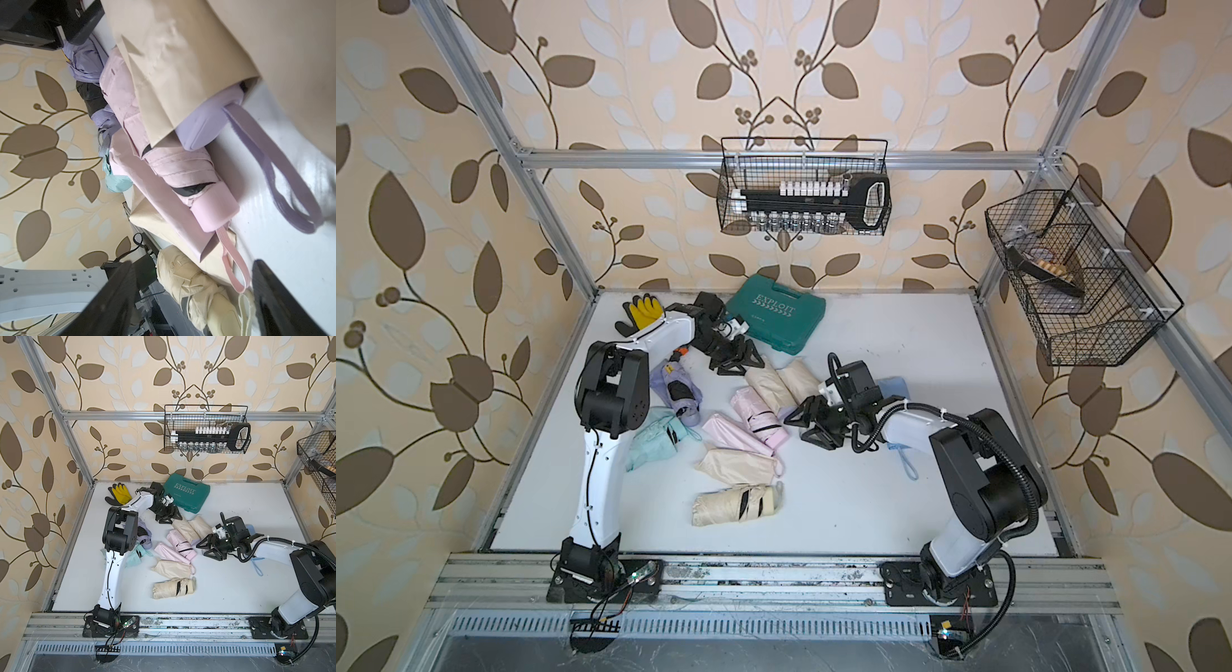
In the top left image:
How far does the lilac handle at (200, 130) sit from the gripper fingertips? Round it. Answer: 7 cm
